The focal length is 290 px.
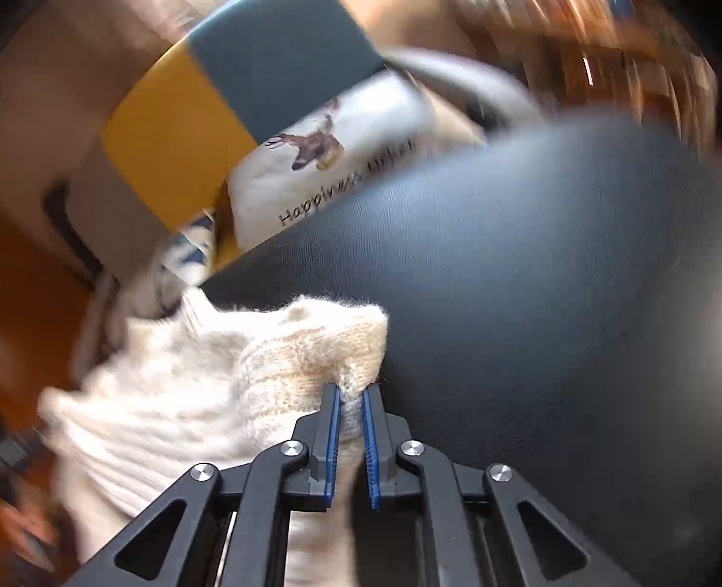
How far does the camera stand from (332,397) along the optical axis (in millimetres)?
108

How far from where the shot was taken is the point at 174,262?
585 mm

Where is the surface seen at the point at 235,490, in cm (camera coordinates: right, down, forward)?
(-3.4, 5.3, 6.0)

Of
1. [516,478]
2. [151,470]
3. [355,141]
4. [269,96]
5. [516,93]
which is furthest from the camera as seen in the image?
[269,96]

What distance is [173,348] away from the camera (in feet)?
0.704

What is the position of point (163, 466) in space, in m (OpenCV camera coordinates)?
(-0.155, 0.133, 0.158)

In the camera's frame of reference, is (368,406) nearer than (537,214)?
Yes

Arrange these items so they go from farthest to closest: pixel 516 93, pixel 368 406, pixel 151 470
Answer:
pixel 516 93
pixel 151 470
pixel 368 406

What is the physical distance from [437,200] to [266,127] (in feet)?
1.979

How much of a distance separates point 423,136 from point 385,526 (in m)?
0.510

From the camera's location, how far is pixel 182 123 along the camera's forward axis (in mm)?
544

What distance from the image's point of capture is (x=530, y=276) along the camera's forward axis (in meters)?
0.136

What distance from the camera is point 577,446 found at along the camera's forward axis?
0.281ft

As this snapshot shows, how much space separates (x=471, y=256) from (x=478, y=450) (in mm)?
104

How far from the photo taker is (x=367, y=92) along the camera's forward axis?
1.577 ft

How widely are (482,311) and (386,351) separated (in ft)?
0.180

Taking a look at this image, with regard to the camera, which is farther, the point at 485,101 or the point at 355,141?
the point at 355,141

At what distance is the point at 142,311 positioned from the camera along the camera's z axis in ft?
1.888

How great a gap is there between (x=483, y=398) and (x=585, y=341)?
0.058 m

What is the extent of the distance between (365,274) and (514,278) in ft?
0.301

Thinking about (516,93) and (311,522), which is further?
(516,93)

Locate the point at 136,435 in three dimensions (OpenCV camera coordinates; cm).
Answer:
(-21.4, 13.1, 18.9)

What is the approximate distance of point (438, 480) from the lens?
0.207 ft
